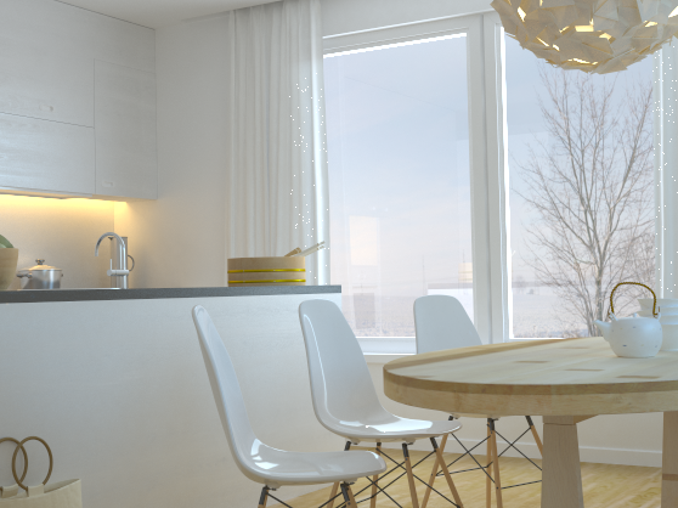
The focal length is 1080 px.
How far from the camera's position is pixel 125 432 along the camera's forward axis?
3.87 m

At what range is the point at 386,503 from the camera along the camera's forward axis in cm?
467

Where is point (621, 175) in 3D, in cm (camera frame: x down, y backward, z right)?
(-41, -571, 148)

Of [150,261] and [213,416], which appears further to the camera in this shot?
[150,261]

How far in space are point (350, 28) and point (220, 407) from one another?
414 centimetres

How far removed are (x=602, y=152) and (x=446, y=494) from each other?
6.76ft

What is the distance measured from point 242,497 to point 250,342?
0.65m

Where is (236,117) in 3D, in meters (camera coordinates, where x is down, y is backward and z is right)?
(-0.87, -6.78, -0.65)

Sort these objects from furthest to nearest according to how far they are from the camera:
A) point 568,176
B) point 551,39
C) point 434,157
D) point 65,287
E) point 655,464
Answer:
point 65,287
point 434,157
point 568,176
point 655,464
point 551,39

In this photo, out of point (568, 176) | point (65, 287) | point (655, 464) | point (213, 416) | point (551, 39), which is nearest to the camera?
point (551, 39)

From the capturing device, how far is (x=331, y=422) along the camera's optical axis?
3549 millimetres

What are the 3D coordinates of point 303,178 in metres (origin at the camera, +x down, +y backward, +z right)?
(-0.46, -6.48, -0.22)

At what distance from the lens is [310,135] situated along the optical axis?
654 cm

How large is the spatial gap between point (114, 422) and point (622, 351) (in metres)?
1.81

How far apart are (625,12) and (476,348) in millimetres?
1176

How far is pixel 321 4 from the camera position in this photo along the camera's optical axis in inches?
258

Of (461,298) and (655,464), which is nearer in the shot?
(655,464)

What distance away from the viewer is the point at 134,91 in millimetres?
7000

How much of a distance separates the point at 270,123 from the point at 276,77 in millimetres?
290

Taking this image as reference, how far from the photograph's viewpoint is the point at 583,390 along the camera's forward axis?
2296 mm

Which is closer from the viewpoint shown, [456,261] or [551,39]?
[551,39]

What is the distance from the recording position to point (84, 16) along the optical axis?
6.62m

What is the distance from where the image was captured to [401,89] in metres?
6.36
